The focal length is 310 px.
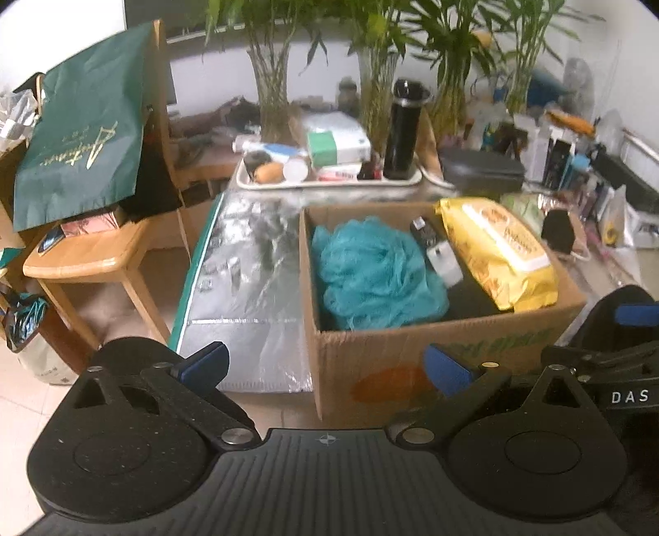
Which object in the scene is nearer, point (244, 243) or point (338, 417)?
point (338, 417)

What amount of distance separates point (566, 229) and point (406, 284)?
0.506 meters

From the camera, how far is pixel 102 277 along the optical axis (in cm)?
53.6

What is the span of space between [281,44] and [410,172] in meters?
0.437

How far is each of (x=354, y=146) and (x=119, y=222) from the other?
0.563 meters

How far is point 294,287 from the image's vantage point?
45.1 cm

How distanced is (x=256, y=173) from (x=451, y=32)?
1.975 ft

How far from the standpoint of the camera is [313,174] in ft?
2.165

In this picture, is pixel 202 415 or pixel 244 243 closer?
pixel 202 415

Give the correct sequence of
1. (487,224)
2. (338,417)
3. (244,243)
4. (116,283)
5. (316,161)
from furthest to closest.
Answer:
(116,283) > (316,161) > (244,243) > (338,417) > (487,224)

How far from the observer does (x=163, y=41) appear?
55.9cm

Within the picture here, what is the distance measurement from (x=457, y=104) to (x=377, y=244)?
2.267ft

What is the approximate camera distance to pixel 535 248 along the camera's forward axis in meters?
0.238

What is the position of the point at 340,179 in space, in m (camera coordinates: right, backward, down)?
(0.031, -0.650, -0.209)

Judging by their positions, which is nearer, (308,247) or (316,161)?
(308,247)

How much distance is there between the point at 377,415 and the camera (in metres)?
0.292

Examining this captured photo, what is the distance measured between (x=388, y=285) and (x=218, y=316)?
27.1 centimetres

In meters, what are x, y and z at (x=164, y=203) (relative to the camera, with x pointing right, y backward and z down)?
(-0.411, -0.687, -0.180)

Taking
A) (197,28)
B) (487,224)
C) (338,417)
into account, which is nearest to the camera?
(487,224)

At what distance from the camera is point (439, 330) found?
0.664 feet

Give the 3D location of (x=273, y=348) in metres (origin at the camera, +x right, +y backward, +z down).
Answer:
(-0.068, -0.380, 0.093)

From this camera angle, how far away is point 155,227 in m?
0.666

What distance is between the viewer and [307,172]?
0.621 meters
